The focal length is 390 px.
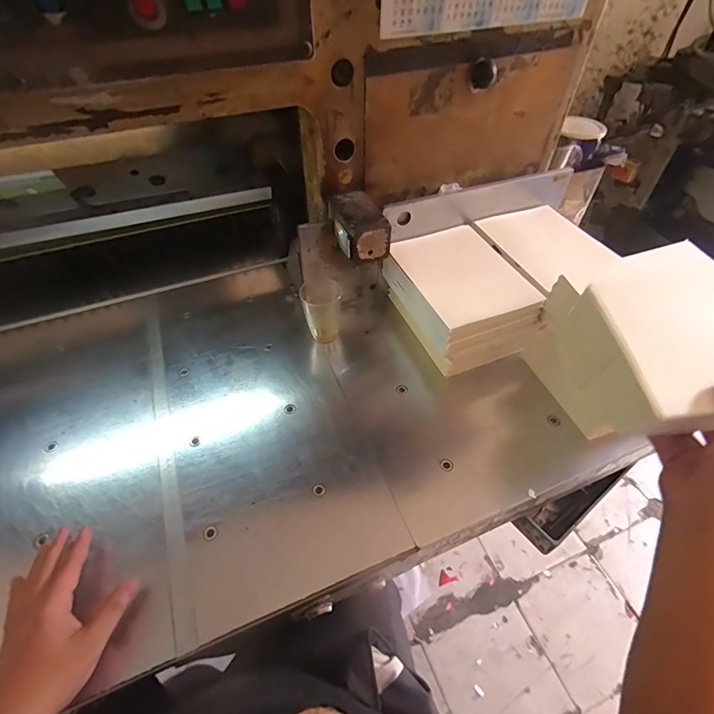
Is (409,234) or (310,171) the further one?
(409,234)

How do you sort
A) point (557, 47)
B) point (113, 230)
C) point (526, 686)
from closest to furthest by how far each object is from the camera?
point (557, 47) < point (113, 230) < point (526, 686)

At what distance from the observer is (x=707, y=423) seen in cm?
38.8

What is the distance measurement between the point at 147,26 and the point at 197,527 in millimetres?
527

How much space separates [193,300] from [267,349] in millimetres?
228

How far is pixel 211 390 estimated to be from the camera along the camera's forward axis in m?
0.615

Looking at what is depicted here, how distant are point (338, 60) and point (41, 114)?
332mm

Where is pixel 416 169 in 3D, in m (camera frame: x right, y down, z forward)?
(0.095, -0.297, 0.627)

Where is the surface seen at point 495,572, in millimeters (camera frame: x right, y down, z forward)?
(402, 626, 1147)

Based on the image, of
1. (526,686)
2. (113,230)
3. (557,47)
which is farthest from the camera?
(526,686)

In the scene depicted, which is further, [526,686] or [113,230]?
[526,686]

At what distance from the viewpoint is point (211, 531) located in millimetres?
479

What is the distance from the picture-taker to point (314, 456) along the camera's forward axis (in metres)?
0.544

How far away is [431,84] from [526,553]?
1215mm

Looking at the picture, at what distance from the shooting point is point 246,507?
50.1 centimetres

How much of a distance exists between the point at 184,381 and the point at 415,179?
49.2 centimetres

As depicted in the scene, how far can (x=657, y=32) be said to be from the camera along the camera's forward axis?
5.621ft

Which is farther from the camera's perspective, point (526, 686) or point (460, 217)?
point (526, 686)

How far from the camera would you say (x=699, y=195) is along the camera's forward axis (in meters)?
1.433

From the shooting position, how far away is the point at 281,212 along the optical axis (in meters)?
0.761

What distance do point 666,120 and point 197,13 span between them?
1515mm

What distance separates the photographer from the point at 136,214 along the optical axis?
25.27 inches

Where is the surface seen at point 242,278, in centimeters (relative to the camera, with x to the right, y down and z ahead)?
(-24.4, -16.7, 83.8)
